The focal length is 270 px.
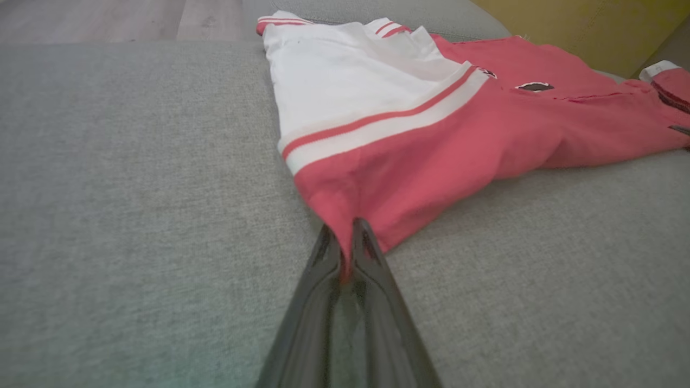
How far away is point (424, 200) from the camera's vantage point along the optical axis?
0.109 meters

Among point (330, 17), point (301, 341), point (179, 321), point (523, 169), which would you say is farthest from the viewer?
point (330, 17)

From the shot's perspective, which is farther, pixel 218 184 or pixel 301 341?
pixel 218 184

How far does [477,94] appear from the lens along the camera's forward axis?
15.3cm

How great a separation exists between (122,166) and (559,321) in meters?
0.189

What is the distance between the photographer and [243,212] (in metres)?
0.104

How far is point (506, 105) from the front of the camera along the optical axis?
0.506ft

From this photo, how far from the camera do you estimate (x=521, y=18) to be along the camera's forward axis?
61.6 centimetres

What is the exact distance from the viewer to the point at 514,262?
0.110 meters

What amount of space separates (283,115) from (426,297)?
0.100 m

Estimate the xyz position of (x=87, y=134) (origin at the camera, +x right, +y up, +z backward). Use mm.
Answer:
(-121, 28, -120)

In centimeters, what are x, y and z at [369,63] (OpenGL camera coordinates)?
(1.4, 7.7, -15.7)

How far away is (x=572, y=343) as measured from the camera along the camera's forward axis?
3.65 inches

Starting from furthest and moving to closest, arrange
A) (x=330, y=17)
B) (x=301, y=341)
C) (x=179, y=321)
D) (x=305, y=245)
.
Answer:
(x=330, y=17), (x=305, y=245), (x=179, y=321), (x=301, y=341)

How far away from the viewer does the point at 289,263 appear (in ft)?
0.308

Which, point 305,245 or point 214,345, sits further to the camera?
point 305,245

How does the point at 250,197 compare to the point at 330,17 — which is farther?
the point at 330,17

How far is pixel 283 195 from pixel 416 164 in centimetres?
6.0

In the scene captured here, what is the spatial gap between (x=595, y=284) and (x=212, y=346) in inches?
6.06

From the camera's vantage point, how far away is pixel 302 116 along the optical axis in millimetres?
122

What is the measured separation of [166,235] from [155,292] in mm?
21

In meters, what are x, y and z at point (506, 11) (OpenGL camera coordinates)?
(0.399, 0.452, -0.649)

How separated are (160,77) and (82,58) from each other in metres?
0.067
